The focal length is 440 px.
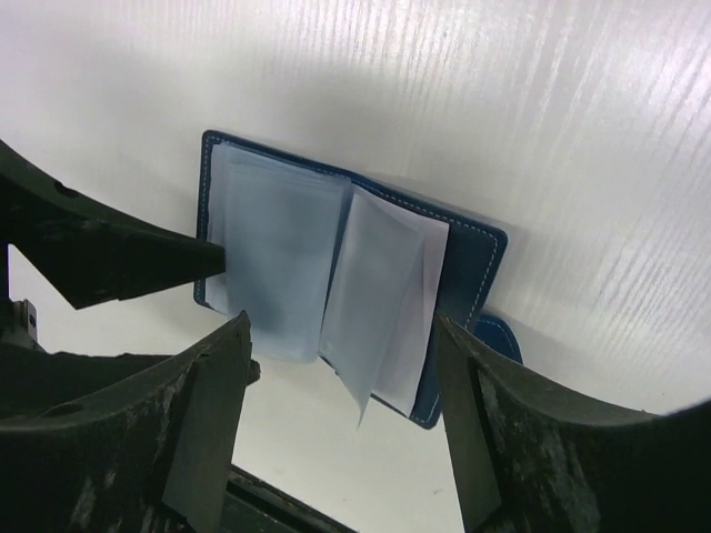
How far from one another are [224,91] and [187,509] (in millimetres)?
184

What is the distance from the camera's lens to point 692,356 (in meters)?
0.172

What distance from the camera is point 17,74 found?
260 mm

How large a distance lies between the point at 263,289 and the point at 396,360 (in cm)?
7.5

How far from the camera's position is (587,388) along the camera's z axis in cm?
19.3

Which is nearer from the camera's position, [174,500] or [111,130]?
[174,500]

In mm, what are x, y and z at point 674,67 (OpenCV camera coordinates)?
(106, -67, 144)

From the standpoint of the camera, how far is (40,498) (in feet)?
0.181

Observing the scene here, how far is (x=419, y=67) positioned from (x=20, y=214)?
161 mm

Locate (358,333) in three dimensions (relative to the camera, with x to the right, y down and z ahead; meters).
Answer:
(0.000, 0.031, 0.211)

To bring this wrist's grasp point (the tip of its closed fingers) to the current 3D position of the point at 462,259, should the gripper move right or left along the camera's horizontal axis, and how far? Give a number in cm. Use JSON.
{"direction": "right", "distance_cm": 4.9}

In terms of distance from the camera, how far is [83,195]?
0.178 m

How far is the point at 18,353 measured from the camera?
115 mm

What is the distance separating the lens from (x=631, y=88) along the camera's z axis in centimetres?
15.0

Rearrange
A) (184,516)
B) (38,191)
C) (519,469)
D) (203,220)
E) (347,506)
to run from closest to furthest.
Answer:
1. (519,469)
2. (184,516)
3. (38,191)
4. (203,220)
5. (347,506)

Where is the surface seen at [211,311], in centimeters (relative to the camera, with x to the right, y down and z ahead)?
(-9.0, 2.6, 26.6)

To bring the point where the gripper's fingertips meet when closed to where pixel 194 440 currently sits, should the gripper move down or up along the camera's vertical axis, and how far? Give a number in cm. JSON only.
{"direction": "down", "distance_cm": 1.9}

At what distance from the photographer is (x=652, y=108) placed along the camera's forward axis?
0.150 m

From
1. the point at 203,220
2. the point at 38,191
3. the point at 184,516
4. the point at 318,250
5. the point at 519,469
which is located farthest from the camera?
the point at 203,220

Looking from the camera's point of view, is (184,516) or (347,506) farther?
(347,506)

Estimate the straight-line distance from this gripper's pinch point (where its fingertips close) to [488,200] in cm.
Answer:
8.4

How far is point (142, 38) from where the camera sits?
0.715 feet

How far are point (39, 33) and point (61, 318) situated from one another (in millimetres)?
198

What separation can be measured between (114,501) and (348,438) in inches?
8.14

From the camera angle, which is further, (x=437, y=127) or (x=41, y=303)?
(x=41, y=303)

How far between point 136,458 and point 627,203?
175 millimetres

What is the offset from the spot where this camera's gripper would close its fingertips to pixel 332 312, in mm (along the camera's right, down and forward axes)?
(-7, 2, 69)
